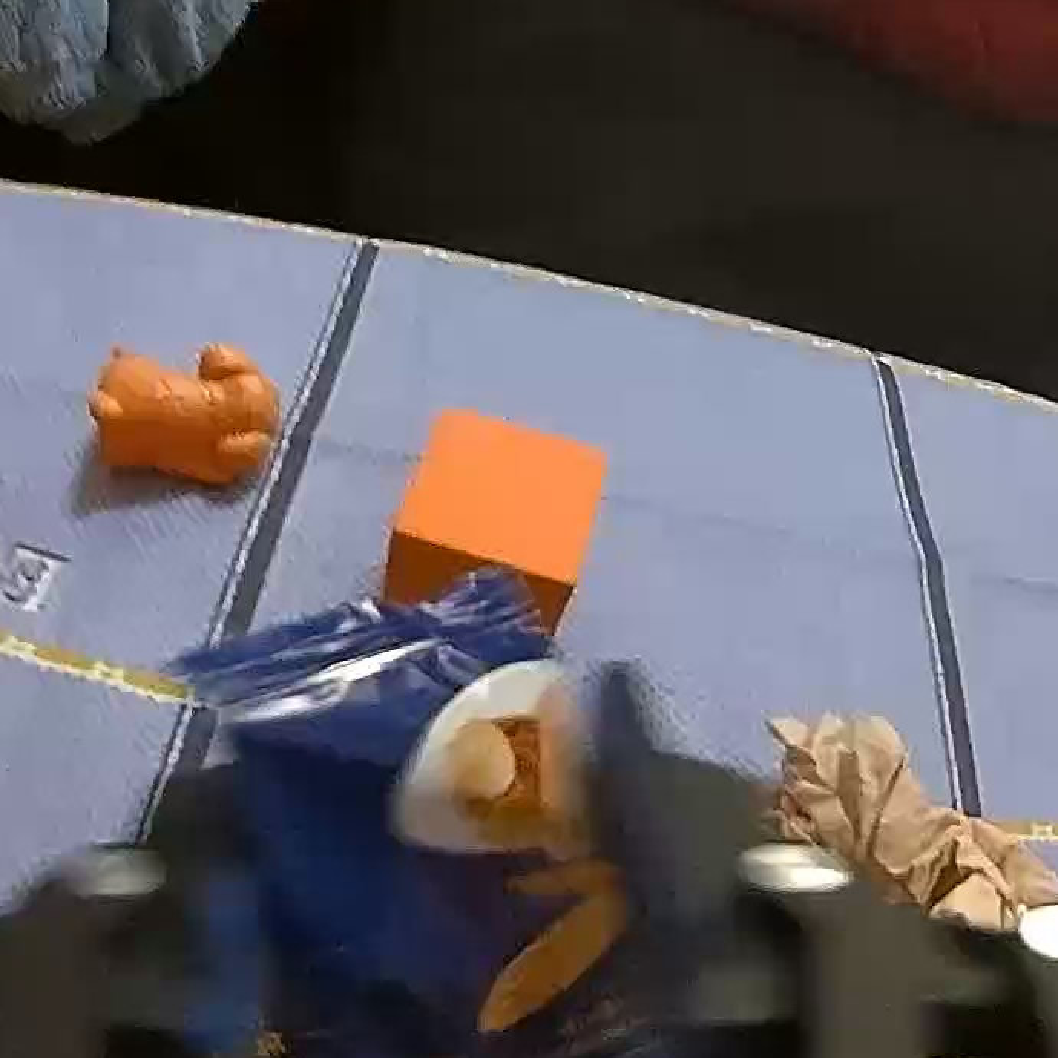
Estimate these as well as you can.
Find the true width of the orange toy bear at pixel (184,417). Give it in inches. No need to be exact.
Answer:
Roughly 1 inch.
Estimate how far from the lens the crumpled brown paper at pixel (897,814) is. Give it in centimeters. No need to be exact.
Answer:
Roughly 14 centimeters.
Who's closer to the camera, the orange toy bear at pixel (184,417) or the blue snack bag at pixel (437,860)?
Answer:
The blue snack bag.
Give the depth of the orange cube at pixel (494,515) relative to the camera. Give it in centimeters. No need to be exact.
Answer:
Roughly 18 centimeters.
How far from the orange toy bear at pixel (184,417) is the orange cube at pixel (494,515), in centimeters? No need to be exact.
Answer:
Roughly 8 centimeters.
